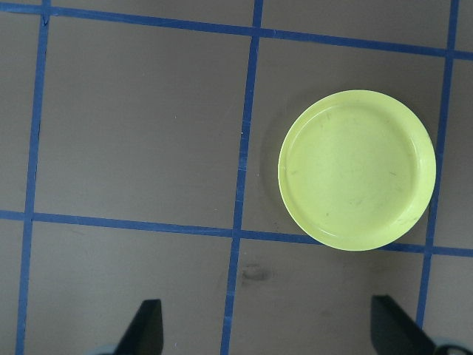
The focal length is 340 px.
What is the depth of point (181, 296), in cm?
40.8
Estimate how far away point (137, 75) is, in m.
0.392
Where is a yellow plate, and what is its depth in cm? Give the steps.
Pixel: (357, 166)
Edge pixels: (356, 90), (356, 250)
Span in the image = 250 − 90 = 160 px
Real span ≈ 18.4 cm
Depth = focal length × real span ÷ span in the image = 340 × 18.4 ÷ 160 = 39.1 cm
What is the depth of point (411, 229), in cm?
41.5
